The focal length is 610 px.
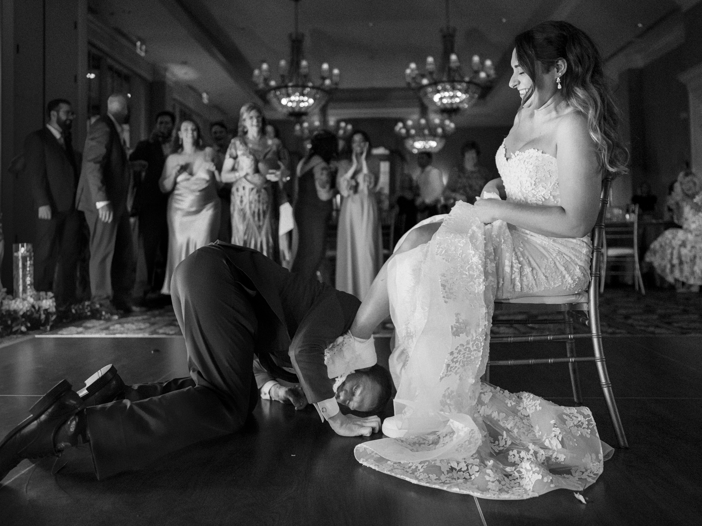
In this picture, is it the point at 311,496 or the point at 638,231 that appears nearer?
the point at 311,496

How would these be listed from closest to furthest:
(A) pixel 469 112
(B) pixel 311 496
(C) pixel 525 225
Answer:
1. (B) pixel 311 496
2. (C) pixel 525 225
3. (A) pixel 469 112

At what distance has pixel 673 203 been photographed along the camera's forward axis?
7.33m

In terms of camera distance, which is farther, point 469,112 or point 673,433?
point 469,112

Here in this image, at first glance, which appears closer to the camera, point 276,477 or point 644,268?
point 276,477

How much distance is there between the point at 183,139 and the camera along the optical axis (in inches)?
202

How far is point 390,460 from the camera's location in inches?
56.5

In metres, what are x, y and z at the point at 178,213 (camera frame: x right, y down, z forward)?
(-1.45, -0.42, 5.15)

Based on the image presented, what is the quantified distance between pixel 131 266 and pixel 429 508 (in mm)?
4557

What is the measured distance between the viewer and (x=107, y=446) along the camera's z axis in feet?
4.25

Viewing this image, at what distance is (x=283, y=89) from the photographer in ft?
25.7

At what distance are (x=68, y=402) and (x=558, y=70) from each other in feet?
4.75

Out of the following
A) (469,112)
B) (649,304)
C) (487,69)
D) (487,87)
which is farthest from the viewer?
(469,112)

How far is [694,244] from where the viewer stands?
710 centimetres

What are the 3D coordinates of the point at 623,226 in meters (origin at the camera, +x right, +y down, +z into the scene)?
(3.34, -0.45, 7.61)

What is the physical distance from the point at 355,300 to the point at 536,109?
0.74 meters

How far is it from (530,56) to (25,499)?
1595 mm

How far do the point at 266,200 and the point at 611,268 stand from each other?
539cm

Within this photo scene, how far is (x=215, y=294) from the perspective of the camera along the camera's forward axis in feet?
4.98

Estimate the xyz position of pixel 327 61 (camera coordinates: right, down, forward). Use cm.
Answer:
(-40, -348, 1062)

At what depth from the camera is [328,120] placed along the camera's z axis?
14148 mm

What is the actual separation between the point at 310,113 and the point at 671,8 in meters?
4.87

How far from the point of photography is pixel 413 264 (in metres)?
1.53
